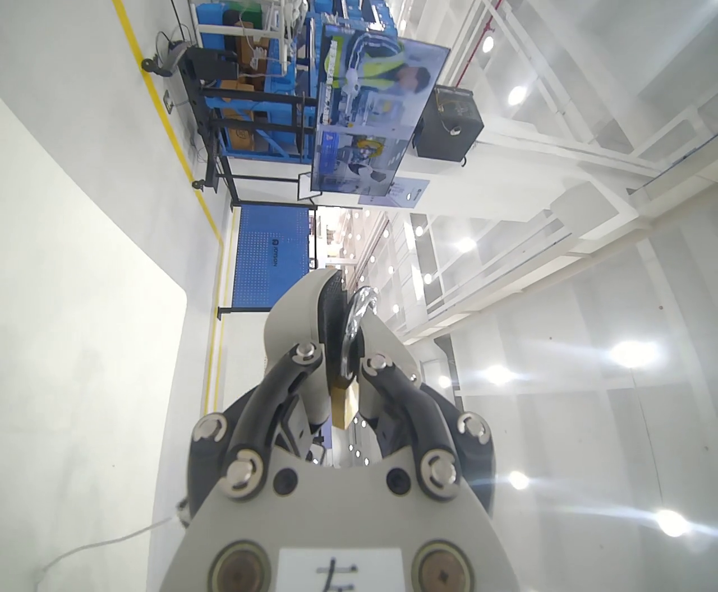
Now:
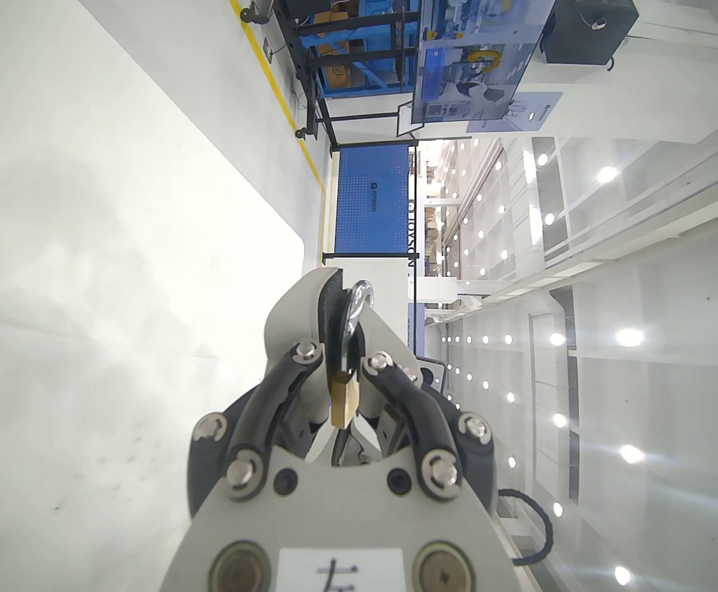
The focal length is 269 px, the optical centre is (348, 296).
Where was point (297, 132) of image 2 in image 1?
[194, 183]
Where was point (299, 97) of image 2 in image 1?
[199, 151]
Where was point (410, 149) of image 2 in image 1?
[310, 212]
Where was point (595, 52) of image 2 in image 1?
[453, 152]
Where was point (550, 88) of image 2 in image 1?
[421, 176]
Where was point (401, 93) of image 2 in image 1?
[301, 164]
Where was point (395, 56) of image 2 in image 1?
[296, 132]
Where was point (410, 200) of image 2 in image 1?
[311, 258]
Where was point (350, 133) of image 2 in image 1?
[252, 191]
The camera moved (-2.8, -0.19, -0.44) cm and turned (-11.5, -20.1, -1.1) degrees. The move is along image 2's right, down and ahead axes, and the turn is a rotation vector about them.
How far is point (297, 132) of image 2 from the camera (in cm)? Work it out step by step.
Same point in image 1: (194, 183)
Lens distortion: small
Corrected for the turn = (194, 183) rotated by (11.5, 20.1, 1.1) degrees = (295, 130)
Disparity in x = 295 - 297 = -2 px, too small to triangulate
Depth ≈ 229.9 cm
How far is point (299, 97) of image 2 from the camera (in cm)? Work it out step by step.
Same point in image 1: (199, 151)
Lens distortion: small
Corrected for the turn = (199, 151) rotated by (11.5, 20.1, 1.1) degrees = (298, 94)
Disparity in y = 94 - 97 = -3 px, too small to triangulate
Depth ≈ 234.3 cm
